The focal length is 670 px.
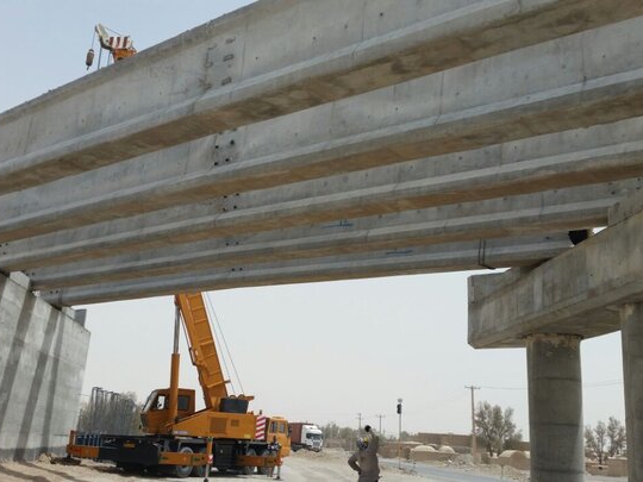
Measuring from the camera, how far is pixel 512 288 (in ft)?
44.9

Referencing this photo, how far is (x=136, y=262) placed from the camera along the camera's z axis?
15824 millimetres

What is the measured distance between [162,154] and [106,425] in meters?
25.5

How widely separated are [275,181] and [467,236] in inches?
148

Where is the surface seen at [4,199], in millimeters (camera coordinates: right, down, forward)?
(-6296, -828, 13532)

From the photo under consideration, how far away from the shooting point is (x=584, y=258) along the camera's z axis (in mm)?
11206

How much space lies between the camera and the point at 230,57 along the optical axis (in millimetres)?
8298

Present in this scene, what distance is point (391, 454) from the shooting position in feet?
222

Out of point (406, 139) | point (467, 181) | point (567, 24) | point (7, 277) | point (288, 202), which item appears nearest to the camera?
point (567, 24)

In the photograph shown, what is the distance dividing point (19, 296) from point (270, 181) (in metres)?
10.6

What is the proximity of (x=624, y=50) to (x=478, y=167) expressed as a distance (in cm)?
291

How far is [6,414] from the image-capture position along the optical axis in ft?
55.3

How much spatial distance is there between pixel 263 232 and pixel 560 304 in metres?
5.81

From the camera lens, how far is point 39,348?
18.5 meters

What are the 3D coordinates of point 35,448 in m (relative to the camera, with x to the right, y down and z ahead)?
(-7.86, 5.69, 18.70)

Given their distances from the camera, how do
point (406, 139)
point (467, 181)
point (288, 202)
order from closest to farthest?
1. point (406, 139)
2. point (467, 181)
3. point (288, 202)

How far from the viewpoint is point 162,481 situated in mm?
19127

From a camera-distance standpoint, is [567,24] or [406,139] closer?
[567,24]

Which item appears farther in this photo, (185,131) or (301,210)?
(301,210)

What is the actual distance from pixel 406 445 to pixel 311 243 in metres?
61.8

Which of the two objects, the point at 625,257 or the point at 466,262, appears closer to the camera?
the point at 625,257

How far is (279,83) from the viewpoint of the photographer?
7.53m

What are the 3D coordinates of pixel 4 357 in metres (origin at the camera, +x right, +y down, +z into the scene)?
(-7.64, 2.81, 16.43)
